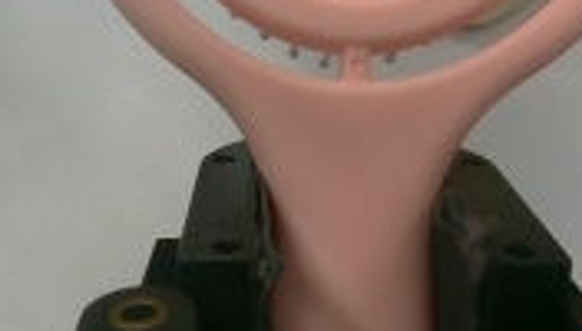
- What's the as-the-crow-flies distance from the brush handle near [362, 266] to the surface at [8, 273]?
Options: 223 mm | 105 mm | 72 mm | 153 mm
- 153 mm
- I want to know how far the surface at [312, 107] is from the camera.
Options: 52 mm | 74 mm
- 74 mm
- What's the distance to the brush handle near [362, 266] from the camera position?
Options: 76 mm | 42 mm
- 76 mm
- Say whether the surface at [47, 24] is located less than 600 mm from the camera that shot this.
Options: Yes | No
- Yes
- Tell me the distance between the surface at [14, 130] and the surface at [312, 107].
Options: 180 mm | 390 mm | 38 mm | 83 mm
- 180 mm
